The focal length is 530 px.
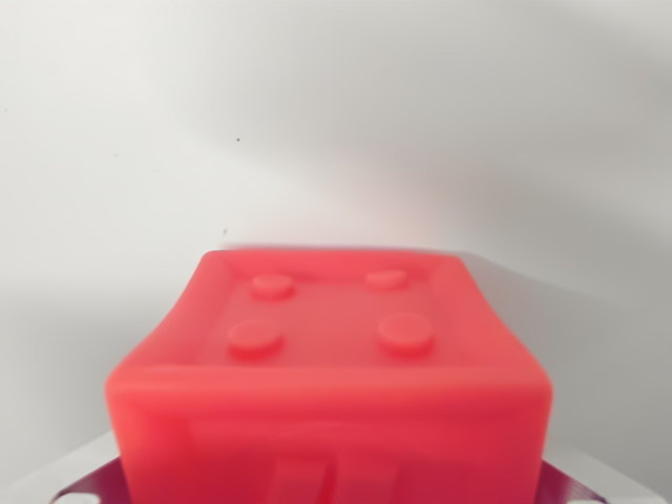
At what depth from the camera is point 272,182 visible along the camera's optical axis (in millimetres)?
113

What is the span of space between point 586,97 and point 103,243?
10.6 cm

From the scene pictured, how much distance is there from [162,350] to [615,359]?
104 mm

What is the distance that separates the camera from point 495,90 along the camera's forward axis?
0.355ft

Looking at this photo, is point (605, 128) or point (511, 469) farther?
point (605, 128)

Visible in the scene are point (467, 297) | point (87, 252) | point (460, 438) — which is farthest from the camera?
point (87, 252)

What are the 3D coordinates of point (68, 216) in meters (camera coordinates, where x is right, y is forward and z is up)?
(-0.059, 0.115, 0.008)

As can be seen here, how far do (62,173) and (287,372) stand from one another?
0.076 metres

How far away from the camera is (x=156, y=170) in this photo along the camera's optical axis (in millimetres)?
113

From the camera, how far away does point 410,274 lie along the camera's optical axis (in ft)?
0.333

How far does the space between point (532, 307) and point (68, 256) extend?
4.11 inches

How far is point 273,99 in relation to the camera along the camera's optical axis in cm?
10.9

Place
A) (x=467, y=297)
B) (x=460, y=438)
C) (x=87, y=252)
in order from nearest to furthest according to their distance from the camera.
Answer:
1. (x=460, y=438)
2. (x=467, y=297)
3. (x=87, y=252)

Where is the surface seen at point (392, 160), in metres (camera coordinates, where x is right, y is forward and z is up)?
(0.010, 0.112, 0.020)

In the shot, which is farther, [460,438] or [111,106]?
[111,106]

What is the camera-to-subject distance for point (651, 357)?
12.5 centimetres

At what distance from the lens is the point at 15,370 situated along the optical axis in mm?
126

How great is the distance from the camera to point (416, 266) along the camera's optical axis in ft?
0.341

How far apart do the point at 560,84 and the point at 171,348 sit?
0.089 metres

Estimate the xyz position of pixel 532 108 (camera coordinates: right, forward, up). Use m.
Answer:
(0.039, 0.109, 0.030)

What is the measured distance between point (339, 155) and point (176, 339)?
54 mm

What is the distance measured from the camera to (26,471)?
13.4 centimetres
